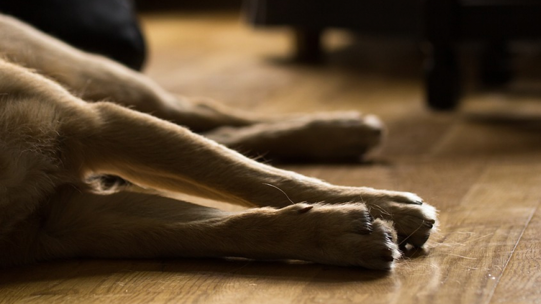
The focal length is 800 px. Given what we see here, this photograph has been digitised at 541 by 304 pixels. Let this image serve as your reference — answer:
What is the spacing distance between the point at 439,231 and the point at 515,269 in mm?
248

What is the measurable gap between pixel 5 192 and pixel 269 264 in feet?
1.65

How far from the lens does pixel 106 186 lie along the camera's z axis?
185 centimetres

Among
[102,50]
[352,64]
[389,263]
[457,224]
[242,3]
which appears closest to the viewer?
[389,263]

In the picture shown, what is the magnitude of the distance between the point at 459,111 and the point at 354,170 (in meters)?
0.93

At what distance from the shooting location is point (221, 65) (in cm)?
438

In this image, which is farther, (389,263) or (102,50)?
(102,50)

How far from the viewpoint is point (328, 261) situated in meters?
1.40

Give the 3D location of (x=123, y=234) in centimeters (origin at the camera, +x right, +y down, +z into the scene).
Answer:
(-28, 16, 152)

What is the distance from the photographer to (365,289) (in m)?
1.30

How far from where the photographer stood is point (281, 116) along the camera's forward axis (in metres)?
2.41

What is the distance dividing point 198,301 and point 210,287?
0.06 metres

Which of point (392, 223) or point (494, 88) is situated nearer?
point (392, 223)

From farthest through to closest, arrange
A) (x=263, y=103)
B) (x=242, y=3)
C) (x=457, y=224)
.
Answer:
1. (x=242, y=3)
2. (x=263, y=103)
3. (x=457, y=224)

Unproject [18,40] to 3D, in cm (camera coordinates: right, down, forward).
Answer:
(-63, -28, 201)

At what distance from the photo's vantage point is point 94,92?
206 cm

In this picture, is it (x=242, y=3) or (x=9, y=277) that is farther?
(x=242, y=3)

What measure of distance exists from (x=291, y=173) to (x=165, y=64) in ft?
9.98

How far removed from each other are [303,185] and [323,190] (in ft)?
0.13

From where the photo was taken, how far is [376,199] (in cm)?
150

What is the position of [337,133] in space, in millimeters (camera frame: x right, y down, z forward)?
(191, -53, 2281)

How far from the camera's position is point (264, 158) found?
7.40ft

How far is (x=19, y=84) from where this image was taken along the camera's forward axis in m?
1.54
